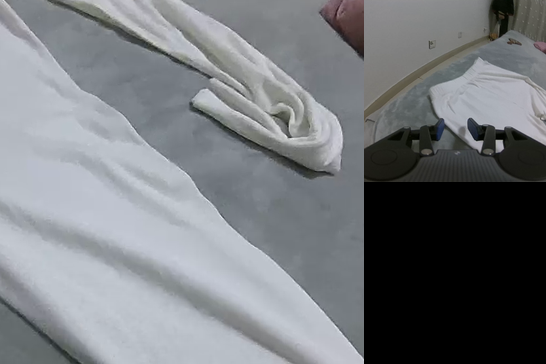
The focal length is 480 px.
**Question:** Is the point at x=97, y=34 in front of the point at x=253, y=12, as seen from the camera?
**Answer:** yes

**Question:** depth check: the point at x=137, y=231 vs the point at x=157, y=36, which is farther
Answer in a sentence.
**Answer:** Of the two, the point at x=137, y=231 and the point at x=157, y=36, the farther is the point at x=157, y=36.

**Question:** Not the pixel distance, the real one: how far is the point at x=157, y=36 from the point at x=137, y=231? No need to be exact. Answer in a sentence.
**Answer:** The straight-line distance between the point at x=157, y=36 and the point at x=137, y=231 is 0.20 m.

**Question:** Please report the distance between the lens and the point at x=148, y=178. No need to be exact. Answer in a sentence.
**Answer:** Measured from the camera, the point at x=148, y=178 is 0.23 m away.

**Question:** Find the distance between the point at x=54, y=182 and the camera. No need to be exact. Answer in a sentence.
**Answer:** Judging by eye, the point at x=54, y=182 is 0.21 m from the camera.

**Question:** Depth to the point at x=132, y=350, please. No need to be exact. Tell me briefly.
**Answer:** The point at x=132, y=350 sits 0.16 m from the camera.

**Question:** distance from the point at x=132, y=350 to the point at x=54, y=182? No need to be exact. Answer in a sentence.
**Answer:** The point at x=132, y=350 and the point at x=54, y=182 sit about 0.09 m from each other.

